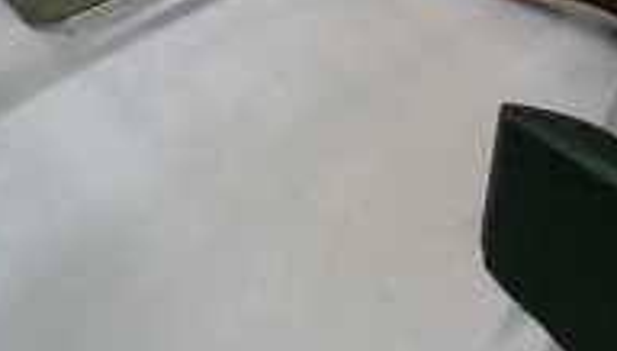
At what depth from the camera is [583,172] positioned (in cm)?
8.8

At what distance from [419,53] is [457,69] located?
0.018 meters

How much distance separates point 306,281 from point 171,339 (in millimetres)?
51

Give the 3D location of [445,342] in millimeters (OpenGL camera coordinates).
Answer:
(43, -54, -247)

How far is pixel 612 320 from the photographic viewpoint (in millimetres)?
87

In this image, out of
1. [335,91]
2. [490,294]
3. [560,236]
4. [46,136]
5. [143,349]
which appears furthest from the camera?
[335,91]

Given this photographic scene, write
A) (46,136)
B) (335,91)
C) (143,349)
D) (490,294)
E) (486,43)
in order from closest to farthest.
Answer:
(143,349), (46,136), (490,294), (335,91), (486,43)

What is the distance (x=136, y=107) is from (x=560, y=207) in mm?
191

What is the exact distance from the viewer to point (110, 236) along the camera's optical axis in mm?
224

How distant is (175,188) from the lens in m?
0.243

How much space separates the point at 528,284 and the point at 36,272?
156 millimetres

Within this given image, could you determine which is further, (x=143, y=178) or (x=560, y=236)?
(x=143, y=178)

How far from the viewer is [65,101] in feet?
0.807

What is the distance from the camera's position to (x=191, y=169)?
0.249m

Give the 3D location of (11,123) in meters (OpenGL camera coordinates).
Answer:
(-0.105, 0.018, -0.233)

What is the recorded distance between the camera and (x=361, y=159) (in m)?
0.280

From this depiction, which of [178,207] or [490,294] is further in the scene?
[490,294]

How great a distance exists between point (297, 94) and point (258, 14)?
46 millimetres

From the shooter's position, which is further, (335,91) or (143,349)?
(335,91)

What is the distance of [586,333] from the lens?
0.091 m

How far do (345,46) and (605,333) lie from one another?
0.239m

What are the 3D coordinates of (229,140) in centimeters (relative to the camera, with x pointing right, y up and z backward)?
(-3.0, 1.3, -26.3)

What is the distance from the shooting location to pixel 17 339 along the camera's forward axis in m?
0.195
